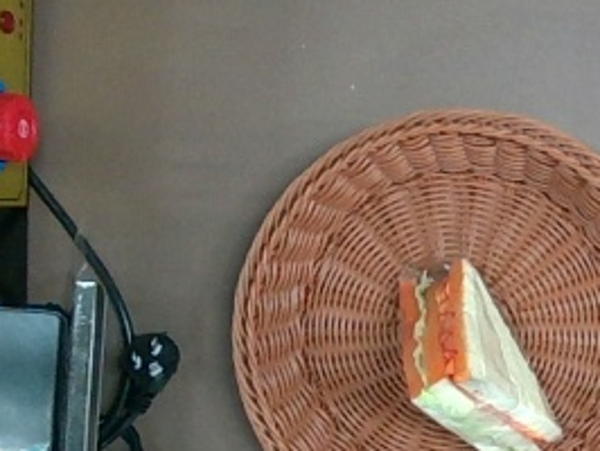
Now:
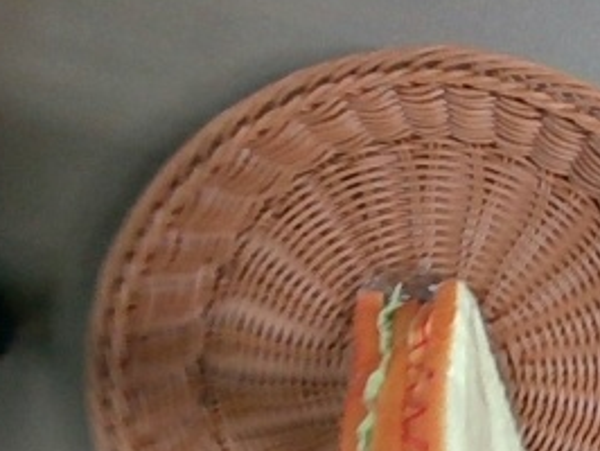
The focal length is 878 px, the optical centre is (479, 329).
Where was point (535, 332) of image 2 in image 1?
[523, 288]
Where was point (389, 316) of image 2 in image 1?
[422, 292]
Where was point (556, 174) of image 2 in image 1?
[514, 181]
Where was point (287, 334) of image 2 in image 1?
[358, 323]
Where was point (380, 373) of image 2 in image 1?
[421, 322]
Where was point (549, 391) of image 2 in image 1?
[541, 327]
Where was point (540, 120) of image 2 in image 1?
[494, 145]
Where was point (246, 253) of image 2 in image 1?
[322, 274]
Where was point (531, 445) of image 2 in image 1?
[537, 368]
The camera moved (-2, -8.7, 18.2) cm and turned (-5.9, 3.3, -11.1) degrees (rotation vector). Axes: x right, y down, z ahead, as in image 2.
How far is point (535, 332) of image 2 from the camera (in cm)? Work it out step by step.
Same point in image 1: (523, 288)
Lens distortion: small
With the camera's turn undone = (523, 288) rotated by (5.9, -3.3, 11.1) degrees = (489, 202)
Parallax in y = 202 - 332 = -130 px
Pixels from centre = 202 - 329 = -127 px
Depth = (focal length * move down - pixels from centre * move ahead) / parallax = (878 * (-8.7) - (-127) * 18.2) / (-130) = (-7638.6 - (-2311.4)) / (-130) = -5327.2 / (-130) = 41.0 cm
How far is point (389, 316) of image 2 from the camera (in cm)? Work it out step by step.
Same point in image 1: (422, 292)
Lens distortion: small
With the camera's turn undone = (422, 292) rotated by (5.9, -3.3, 11.1) degrees = (388, 185)
Parallax in y = 185 - 316 = -131 px
Pixels from centre = 185 - 329 = -144 px
Depth = (focal length * move down - pixels from centre * move ahead) / parallax = (878 * (-8.7) - (-144) * 18.2) / (-131) = (-7638.6 - (-2620.8)) / (-131) = -5017.8 / (-131) = 38.3 cm
